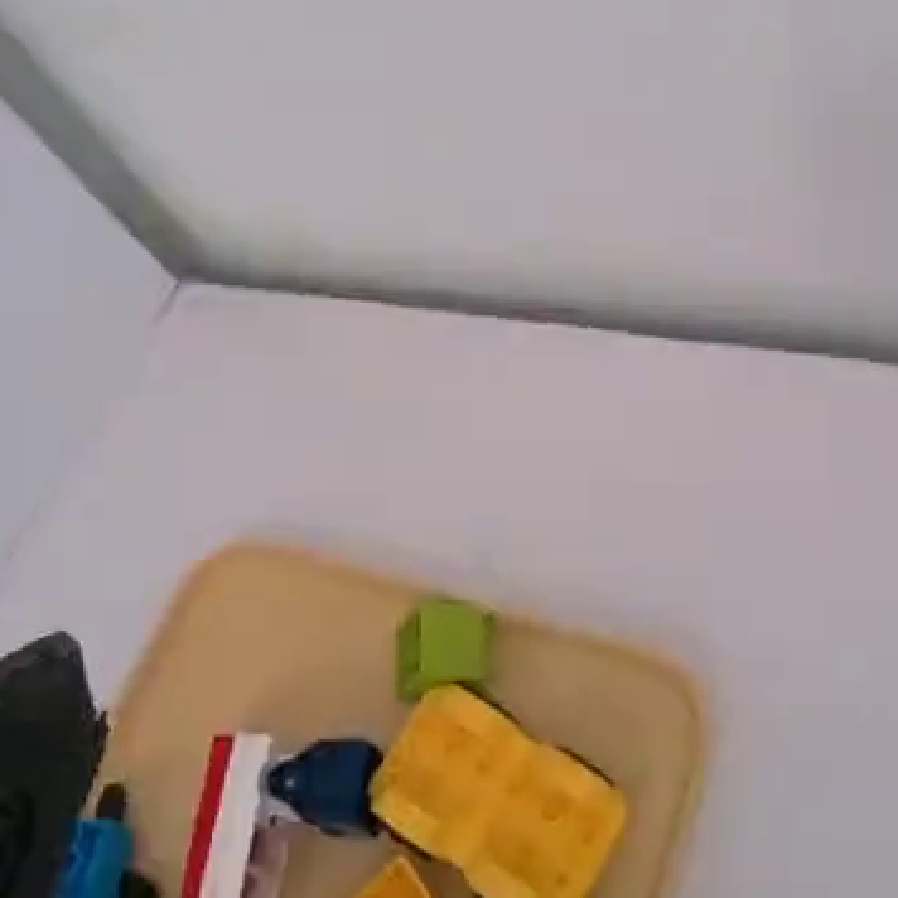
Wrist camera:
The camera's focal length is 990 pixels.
(1) the green brick seen at column 442, row 649 broader than 6 centimeters
a. No
b. Yes
Solution: a
(2) The yellow brick seen at column 500, row 805 to the tray seen at column 679, row 725, how far?
a. 3.8 centimeters
b. 7.6 centimeters
Solution: b
